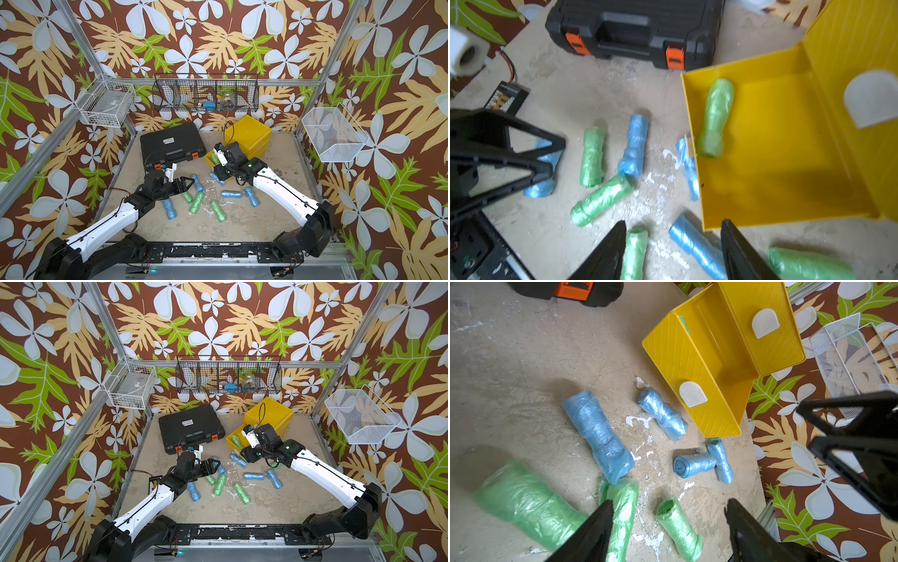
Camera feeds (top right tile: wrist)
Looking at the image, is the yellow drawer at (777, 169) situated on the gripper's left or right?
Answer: Right.
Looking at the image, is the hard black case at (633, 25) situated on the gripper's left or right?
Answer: Left.
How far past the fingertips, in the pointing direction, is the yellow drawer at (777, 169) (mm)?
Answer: Approximately 121 millimetres.
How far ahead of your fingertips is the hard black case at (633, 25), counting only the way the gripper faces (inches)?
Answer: Approximately 12.6 inches.
